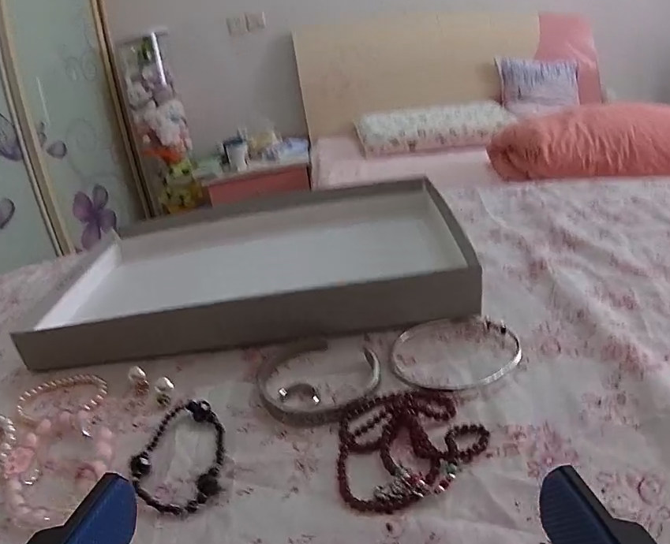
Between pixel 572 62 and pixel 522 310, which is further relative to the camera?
pixel 572 62

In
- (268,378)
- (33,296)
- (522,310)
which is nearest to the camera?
(268,378)

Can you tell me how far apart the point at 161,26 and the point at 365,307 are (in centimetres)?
229.0

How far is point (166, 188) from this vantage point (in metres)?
2.15

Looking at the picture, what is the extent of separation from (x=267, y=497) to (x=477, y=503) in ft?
0.29

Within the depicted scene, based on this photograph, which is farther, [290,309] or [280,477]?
[290,309]

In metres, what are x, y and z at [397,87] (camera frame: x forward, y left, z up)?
(2.133, -0.282, 0.857)

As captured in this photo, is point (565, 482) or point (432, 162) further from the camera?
point (432, 162)

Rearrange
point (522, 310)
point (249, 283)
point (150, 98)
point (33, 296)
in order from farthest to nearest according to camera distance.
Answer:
point (150, 98) > point (33, 296) > point (249, 283) > point (522, 310)

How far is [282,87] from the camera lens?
7.187ft

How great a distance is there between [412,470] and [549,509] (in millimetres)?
103

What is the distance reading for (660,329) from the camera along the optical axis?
24.3 centimetres

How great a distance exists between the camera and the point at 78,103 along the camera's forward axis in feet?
5.77

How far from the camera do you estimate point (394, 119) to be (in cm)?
200.3

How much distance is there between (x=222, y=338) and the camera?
0.947 feet

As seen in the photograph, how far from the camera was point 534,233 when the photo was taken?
15.14 inches

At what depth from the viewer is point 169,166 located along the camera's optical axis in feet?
7.01

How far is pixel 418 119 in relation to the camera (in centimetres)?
197.4

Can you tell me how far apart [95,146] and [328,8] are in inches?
47.56

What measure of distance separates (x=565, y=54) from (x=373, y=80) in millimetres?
969

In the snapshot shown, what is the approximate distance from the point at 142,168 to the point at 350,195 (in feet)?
6.71

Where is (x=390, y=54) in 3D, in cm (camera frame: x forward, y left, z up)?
(207.8, -24.8, 100.6)

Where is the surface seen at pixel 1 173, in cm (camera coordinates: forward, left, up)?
(125.4, 104.2, 34.5)
